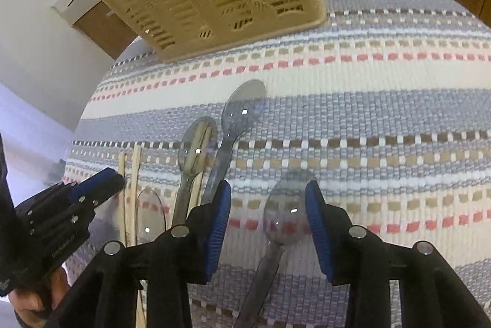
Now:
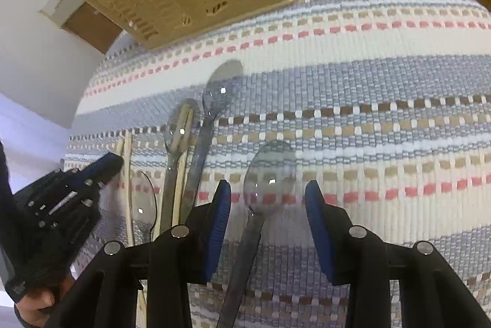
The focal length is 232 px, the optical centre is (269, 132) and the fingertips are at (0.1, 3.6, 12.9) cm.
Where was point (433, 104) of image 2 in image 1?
[455, 138]
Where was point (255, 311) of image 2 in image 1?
out of view
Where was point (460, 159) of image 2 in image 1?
[477, 192]
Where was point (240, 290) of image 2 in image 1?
[252, 317]
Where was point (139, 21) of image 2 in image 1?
[157, 29]
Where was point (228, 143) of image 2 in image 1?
[248, 167]
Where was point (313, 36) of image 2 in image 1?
[339, 62]
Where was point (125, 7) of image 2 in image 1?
[143, 13]
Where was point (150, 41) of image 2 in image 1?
[166, 51]
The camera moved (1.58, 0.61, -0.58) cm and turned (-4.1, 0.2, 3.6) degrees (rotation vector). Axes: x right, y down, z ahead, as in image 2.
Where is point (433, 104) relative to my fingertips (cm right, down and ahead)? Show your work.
Same point in image 1: (455, 138)
Lens distortion: too large to triangulate
Depth by eye ≈ 12.7 cm
Right of the camera ≈ 11.1 cm
Down from the camera ≈ -1.9 cm
Offset = (right, down, depth) - fingertips = (11.1, -1.9, 12.7) - (0.1, 3.6, 12.9) = (11.0, -5.5, -0.2) cm
Would closing now pinch that exact spot? no
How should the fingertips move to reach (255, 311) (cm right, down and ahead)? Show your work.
Same point in image 1: out of view, so can't triangulate
Depth by eye ≈ 12.6 cm
Right of the camera ≈ -0.9 cm
Down from the camera ≈ 12.4 cm
Offset = (right, down, depth) - fingertips = (-0.9, 12.4, 12.6) - (0.1, 3.6, 12.9) = (-1.0, 8.8, -0.3) cm
Would closing now pinch that exact spot? no
